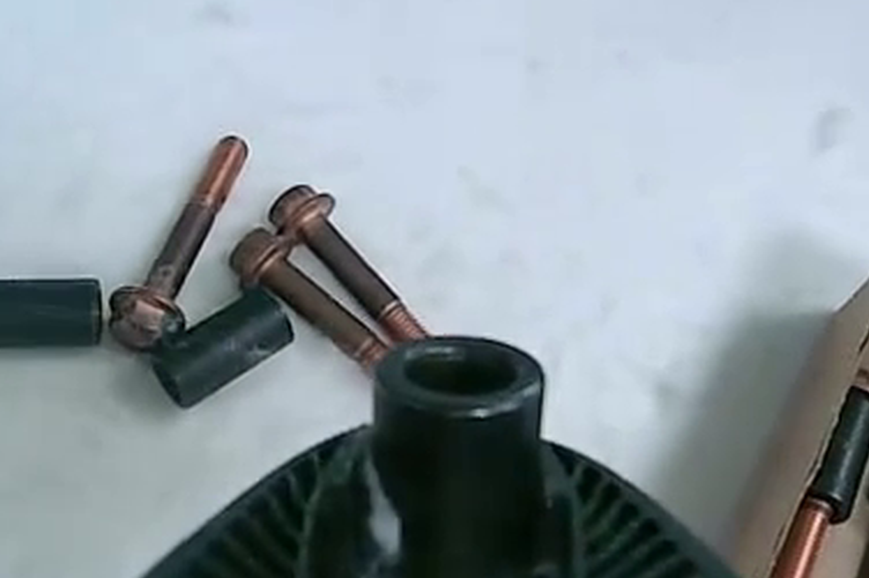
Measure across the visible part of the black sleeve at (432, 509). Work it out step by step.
Physical span ~ 2.2 cm
Endpoints: (368, 509), (548, 509)
Span in the image = 548 - 368 = 180 px
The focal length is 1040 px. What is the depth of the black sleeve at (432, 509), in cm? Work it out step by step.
Distance = focal length * physical span / span in the image = 1040 * 2.2 / 180 = 12.7 cm
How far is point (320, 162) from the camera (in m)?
0.337
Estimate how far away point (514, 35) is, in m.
0.387
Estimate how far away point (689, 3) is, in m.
0.420
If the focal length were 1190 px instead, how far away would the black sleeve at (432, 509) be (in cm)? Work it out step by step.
Distance = focal length * physical span / span in the image = 1190 * 2.2 / 180 = 14.5 cm
